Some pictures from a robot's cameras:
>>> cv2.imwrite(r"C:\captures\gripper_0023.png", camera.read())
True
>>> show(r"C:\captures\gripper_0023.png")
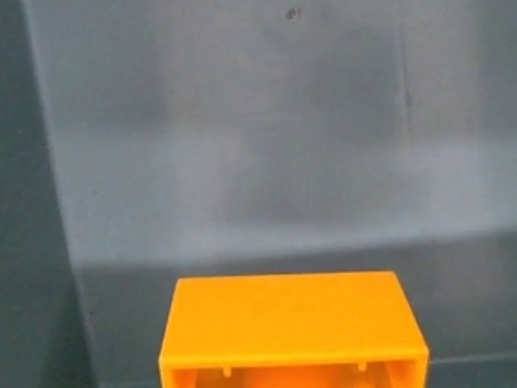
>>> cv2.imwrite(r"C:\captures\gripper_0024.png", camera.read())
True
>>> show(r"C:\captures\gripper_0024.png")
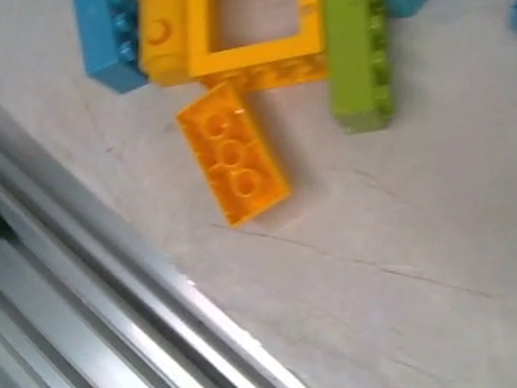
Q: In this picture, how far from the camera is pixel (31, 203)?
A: 339mm
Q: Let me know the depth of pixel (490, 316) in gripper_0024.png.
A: 243mm
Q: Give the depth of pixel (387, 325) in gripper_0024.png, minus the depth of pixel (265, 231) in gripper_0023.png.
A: 110mm
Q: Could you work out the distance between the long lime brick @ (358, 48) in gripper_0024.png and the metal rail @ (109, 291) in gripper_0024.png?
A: 174mm
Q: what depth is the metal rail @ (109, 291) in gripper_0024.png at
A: 311mm
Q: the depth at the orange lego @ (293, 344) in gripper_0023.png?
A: 74mm
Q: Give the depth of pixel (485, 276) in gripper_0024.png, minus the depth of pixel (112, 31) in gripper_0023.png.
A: 104mm
